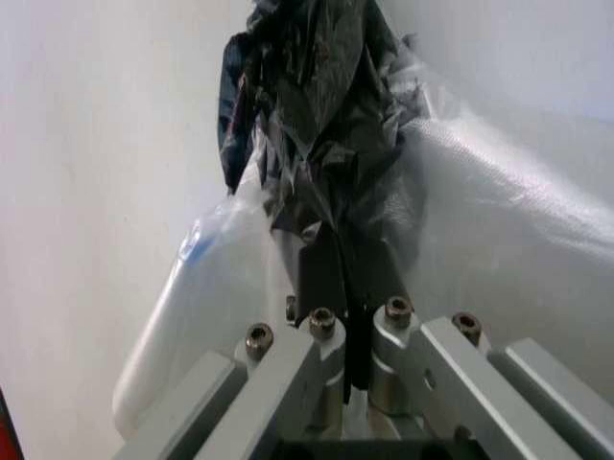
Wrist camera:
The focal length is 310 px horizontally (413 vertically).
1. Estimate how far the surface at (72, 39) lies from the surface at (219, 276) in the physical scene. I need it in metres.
0.224
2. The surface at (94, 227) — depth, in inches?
12.0
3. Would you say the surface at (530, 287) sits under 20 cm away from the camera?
Yes.
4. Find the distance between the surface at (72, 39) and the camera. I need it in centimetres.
26.2
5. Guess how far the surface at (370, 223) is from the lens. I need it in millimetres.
131
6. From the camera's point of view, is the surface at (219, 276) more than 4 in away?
Yes.
